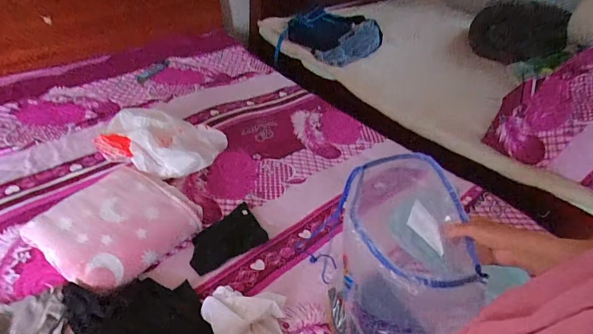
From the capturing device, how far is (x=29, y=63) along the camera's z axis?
176.1 centimetres

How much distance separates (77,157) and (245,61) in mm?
1136

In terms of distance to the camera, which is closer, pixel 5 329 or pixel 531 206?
pixel 5 329

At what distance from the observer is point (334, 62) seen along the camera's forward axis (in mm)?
2186

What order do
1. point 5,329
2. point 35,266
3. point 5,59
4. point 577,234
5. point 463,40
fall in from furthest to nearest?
point 463,40
point 5,59
point 577,234
point 35,266
point 5,329

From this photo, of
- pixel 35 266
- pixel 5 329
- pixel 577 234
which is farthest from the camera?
pixel 577 234

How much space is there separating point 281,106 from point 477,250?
4.163 ft

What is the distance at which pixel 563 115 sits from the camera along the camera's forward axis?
148.5 cm

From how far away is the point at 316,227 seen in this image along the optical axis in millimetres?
1171

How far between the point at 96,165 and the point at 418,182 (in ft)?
3.63

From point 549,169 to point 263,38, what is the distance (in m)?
1.78

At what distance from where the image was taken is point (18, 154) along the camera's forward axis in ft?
4.12

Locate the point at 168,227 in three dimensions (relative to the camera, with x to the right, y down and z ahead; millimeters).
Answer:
(-362, 171, 1012)

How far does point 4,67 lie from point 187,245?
1478 mm

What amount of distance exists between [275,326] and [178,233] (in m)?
0.38

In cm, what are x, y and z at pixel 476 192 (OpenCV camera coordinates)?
(65.8, 9.5, 136.2)

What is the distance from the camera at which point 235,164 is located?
133.9cm

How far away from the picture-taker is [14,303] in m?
0.86

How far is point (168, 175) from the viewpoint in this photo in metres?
1.16

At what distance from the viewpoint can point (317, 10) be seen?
2.44 metres

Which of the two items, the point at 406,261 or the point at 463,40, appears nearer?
the point at 406,261

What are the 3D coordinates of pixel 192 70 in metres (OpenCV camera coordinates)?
(-0.547, -0.503, 1.905)

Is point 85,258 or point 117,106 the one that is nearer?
point 85,258
